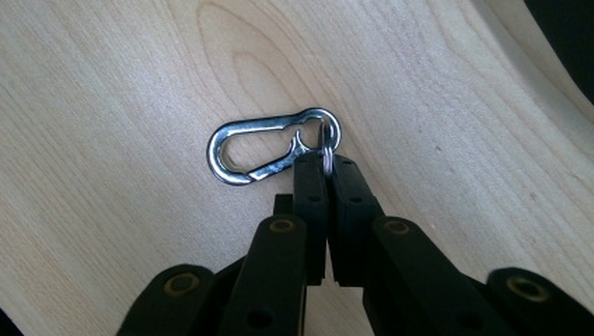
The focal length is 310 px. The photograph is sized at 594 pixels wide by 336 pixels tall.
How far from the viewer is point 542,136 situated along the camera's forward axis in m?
0.110

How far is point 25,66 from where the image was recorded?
11.1 cm

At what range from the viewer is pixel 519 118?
0.110 metres

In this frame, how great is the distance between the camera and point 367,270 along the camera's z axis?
76 mm

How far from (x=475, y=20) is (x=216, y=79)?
0.094 metres

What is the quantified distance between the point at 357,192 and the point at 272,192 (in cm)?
4.3

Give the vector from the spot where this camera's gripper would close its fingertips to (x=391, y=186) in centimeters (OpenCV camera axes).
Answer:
(2.6, 0.1, 0.1)

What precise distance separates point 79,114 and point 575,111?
0.182 metres

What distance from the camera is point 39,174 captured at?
11.5 cm

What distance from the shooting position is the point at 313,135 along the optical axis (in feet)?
0.364

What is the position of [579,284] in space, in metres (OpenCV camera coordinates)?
(0.108, 0.045, 0.116)

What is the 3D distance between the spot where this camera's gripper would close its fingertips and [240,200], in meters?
0.031

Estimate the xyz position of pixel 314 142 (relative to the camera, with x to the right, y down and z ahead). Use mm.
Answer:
(7, -9, 110)

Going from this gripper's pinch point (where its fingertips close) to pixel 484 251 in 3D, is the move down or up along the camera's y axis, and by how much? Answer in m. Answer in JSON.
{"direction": "down", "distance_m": 0.025}

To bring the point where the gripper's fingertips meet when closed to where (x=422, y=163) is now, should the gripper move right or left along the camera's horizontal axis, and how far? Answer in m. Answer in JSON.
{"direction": "right", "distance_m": 0.038}

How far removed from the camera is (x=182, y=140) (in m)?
0.113

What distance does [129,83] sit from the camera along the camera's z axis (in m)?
0.111

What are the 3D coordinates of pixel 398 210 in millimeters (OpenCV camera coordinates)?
(38, 16, 114)

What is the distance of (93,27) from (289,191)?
9.3cm

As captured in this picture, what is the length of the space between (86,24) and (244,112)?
66 millimetres

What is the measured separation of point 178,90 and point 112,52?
0.091 ft

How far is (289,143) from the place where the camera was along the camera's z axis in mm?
112
